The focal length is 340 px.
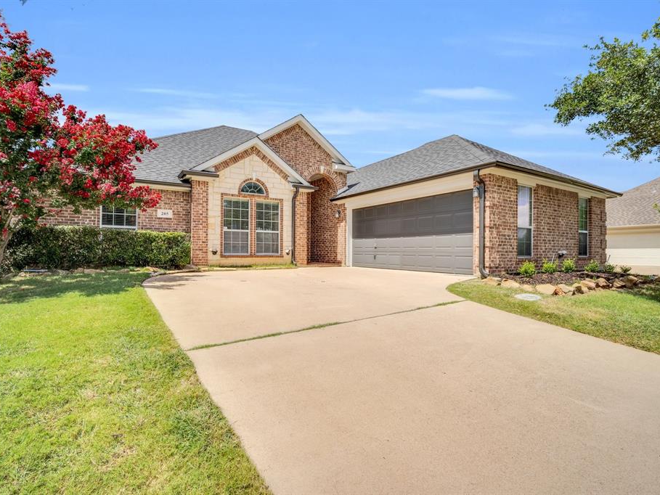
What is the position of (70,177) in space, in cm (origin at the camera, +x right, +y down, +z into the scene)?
(-613, -166, 763)

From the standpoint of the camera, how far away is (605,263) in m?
15.6

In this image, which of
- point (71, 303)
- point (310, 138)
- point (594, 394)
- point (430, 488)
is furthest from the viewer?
point (310, 138)

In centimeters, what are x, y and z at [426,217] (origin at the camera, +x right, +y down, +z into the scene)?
(346, -110, 1230)

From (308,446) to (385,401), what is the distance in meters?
0.88

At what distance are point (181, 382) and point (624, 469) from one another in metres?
3.42

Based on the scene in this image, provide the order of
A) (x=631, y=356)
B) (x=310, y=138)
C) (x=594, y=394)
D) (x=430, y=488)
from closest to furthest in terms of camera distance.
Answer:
(x=430, y=488) < (x=594, y=394) < (x=631, y=356) < (x=310, y=138)

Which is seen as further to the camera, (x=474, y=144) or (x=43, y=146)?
(x=474, y=144)

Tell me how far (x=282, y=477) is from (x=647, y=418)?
308cm

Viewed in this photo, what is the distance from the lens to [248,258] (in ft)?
44.5

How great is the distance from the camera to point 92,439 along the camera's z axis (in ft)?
7.57

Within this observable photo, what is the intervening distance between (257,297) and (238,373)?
3.52 m

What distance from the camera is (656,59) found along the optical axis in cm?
815

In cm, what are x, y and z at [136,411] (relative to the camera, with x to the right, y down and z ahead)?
(-156, 132, 262)

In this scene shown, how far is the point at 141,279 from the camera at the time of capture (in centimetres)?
858

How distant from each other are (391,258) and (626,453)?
11.2m

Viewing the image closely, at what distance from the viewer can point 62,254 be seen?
1002 centimetres

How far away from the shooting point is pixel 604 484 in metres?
2.12

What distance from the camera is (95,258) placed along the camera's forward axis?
415 inches

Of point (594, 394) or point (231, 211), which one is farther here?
point (231, 211)

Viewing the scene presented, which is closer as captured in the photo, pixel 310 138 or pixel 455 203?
pixel 455 203

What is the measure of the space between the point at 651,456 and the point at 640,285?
1003 centimetres

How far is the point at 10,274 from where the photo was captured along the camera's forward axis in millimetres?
8604
